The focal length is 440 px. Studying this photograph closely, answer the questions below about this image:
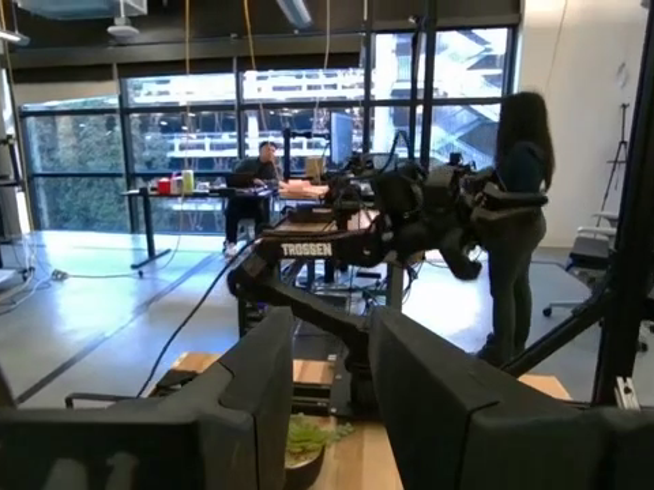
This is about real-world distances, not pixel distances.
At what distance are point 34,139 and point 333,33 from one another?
11.771 feet

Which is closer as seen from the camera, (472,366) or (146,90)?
(472,366)

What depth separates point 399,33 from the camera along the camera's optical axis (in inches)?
177.54

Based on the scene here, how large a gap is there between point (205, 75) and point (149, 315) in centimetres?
278.8

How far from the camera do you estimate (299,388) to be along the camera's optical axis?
0.81 meters

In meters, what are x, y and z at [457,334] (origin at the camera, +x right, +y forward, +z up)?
(0.857, 2.993, -0.594)

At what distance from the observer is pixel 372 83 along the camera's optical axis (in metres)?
4.61

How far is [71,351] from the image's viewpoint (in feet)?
8.52

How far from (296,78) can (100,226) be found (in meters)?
2.84

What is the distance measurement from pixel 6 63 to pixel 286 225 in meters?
4.23

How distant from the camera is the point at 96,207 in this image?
497.2 centimetres

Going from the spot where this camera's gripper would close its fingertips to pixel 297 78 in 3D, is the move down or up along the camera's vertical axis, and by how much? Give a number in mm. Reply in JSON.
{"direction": "up", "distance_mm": 1784}

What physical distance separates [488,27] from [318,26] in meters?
1.68

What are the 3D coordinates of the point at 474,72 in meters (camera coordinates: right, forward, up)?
(1.473, 4.546, 1.729)

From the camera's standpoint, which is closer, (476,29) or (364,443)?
(364,443)

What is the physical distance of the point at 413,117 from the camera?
4.61 meters

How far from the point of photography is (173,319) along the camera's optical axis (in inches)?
123.12

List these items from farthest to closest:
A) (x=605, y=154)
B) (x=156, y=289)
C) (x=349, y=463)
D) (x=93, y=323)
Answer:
(x=605, y=154)
(x=156, y=289)
(x=93, y=323)
(x=349, y=463)

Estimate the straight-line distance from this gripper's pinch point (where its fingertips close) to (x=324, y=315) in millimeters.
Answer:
653

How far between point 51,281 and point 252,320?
2.46 m

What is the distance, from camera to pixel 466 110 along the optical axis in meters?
4.61

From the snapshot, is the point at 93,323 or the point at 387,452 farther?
the point at 93,323

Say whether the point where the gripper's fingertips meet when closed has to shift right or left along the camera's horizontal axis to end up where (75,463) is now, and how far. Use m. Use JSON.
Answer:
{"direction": "left", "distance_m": 0.021}

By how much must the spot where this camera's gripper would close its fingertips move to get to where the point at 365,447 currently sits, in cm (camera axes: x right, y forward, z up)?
(5.7, 56.7, -29.0)

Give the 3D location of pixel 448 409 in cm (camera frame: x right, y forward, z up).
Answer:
(1.8, 6.5, -2.4)

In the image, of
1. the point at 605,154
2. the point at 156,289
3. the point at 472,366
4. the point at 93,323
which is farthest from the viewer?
the point at 605,154

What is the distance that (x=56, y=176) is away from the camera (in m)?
4.92
